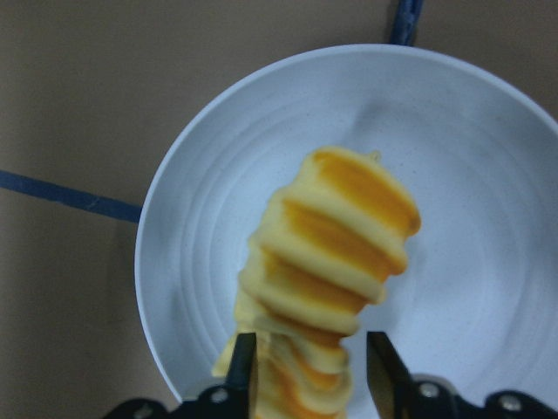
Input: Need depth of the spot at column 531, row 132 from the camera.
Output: 162 millimetres
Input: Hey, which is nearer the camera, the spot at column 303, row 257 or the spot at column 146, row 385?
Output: the spot at column 303, row 257
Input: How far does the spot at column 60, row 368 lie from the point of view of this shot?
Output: 244 millimetres
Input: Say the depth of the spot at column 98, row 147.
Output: 217 millimetres
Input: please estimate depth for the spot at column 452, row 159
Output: 180 millimetres
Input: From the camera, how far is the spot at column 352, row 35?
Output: 182 millimetres
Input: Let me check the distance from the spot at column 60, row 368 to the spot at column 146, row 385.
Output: 57 millimetres
